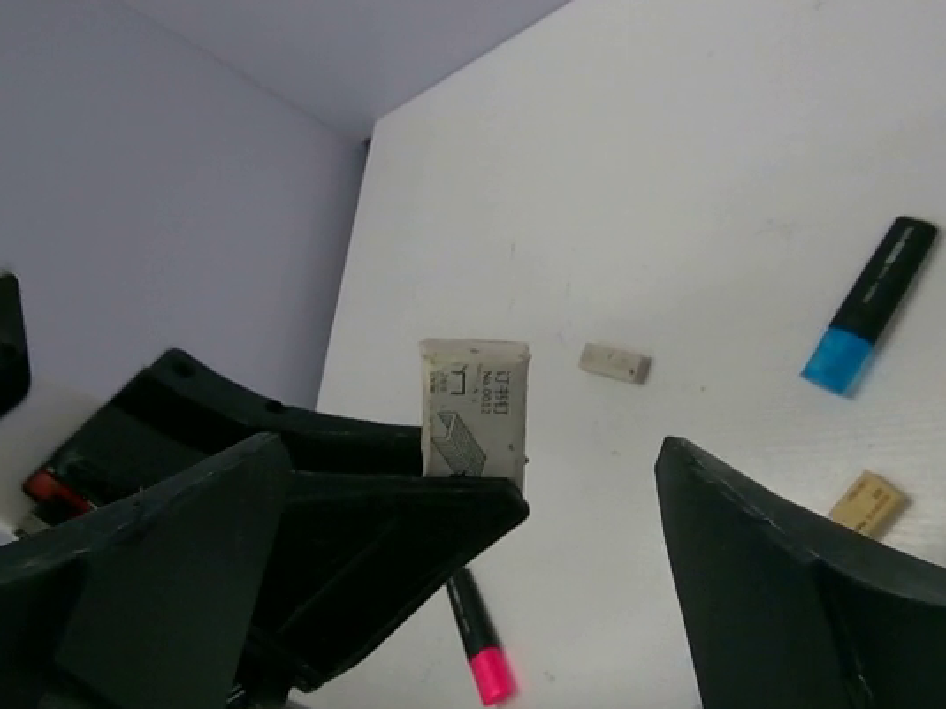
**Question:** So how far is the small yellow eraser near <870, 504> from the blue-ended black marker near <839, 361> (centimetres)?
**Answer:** 7.9 centimetres

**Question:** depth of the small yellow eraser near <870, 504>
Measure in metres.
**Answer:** 0.352 metres

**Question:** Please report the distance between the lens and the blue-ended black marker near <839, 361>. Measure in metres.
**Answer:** 0.382 metres

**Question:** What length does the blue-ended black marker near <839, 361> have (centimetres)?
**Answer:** 10.3 centimetres

